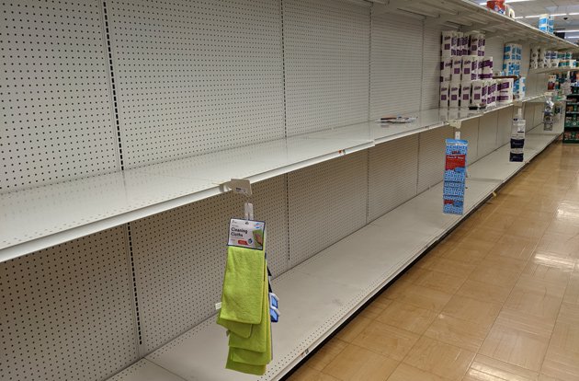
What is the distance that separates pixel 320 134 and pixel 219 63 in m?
0.84

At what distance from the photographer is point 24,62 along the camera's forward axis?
1409 millimetres

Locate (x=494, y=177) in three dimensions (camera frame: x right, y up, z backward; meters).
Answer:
(2.42, 0.16, -5.18)

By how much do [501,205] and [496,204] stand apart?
5cm

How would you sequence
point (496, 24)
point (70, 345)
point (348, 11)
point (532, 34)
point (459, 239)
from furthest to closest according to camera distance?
point (532, 34)
point (496, 24)
point (459, 239)
point (348, 11)
point (70, 345)

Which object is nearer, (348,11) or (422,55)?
(348,11)

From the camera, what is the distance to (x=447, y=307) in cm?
264

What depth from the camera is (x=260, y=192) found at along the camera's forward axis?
246 centimetres

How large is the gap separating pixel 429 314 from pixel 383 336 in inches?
15.3

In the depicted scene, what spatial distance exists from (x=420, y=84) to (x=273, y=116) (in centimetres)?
229

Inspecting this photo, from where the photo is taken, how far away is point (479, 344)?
227 centimetres

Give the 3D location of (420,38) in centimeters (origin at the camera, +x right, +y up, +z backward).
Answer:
(122, 141, -408)

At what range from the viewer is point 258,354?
4.94 ft

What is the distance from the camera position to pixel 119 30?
1659mm

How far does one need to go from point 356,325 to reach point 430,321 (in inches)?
16.8

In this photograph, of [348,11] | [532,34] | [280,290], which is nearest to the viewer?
[280,290]

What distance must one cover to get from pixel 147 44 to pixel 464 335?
2112mm

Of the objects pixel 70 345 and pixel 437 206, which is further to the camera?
pixel 437 206

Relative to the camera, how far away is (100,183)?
1.51 metres

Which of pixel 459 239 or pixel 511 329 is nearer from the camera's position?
pixel 511 329

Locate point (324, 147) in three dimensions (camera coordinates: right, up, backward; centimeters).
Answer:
(17, 21, -211)

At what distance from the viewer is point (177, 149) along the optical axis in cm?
195

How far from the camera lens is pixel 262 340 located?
1.47 m
